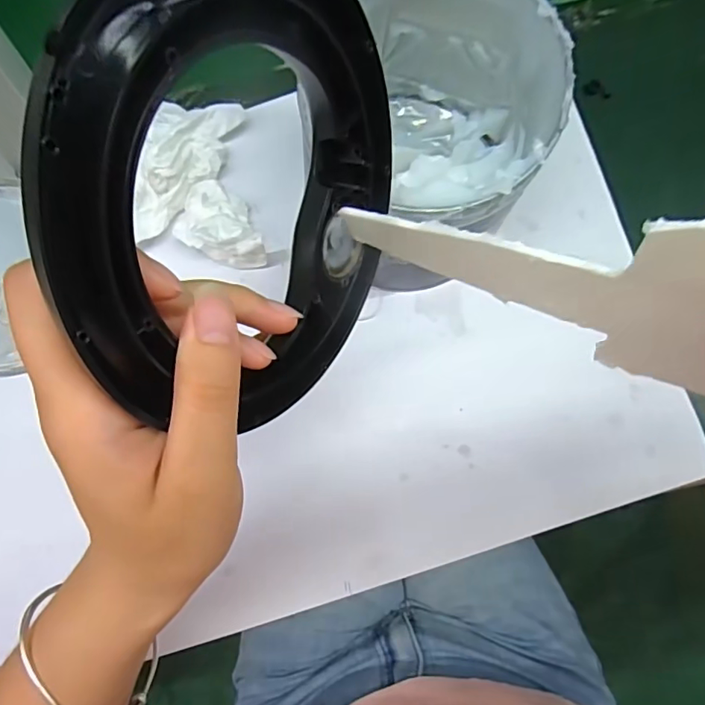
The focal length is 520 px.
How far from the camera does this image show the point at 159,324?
0.140 m

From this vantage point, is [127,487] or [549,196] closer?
[127,487]

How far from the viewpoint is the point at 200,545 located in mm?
153

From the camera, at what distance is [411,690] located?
1.116 ft

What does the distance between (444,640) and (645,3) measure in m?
0.476

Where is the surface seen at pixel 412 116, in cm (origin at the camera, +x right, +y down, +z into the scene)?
(3.7, -15.3, 38.9)

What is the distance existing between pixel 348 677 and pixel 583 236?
1.217 feet

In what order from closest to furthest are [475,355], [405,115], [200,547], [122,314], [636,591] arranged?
1. [122,314]
2. [200,547]
3. [475,355]
4. [405,115]
5. [636,591]

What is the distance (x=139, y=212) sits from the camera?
0.348 m

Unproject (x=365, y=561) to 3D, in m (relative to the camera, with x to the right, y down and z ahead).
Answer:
(0.008, 0.136, 0.318)

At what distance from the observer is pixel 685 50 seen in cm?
40.6

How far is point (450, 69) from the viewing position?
0.357m

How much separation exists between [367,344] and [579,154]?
18.9 cm

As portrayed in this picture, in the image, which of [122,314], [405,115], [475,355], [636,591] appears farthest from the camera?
[636,591]

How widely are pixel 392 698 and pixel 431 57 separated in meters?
0.419

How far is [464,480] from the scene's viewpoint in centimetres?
33.1

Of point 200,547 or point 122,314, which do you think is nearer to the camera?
point 122,314

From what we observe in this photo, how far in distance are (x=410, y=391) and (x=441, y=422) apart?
0.093 feet

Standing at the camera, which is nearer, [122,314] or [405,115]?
[122,314]

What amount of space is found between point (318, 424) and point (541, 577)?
29.5 cm

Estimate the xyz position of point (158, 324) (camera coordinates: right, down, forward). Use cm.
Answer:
(-5.3, -0.6, 14.0)

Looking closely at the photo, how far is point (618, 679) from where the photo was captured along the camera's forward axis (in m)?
1.001

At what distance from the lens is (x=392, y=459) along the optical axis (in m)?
0.337
